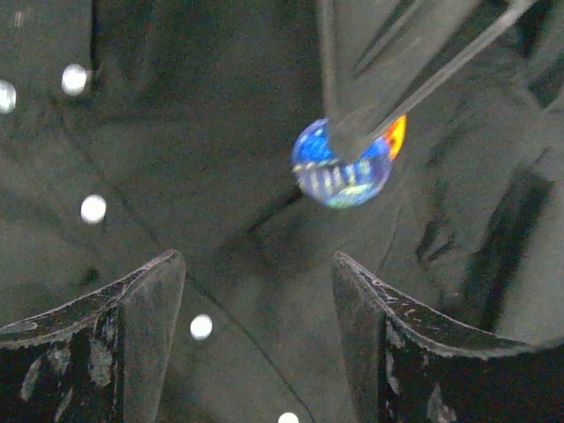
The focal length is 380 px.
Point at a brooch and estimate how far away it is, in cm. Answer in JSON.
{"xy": [339, 169], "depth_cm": 16.7}
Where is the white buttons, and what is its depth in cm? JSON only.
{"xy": [92, 210], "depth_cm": 20.5}
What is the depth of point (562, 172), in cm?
24.2
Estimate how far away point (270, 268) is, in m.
0.215
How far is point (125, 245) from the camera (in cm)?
20.8
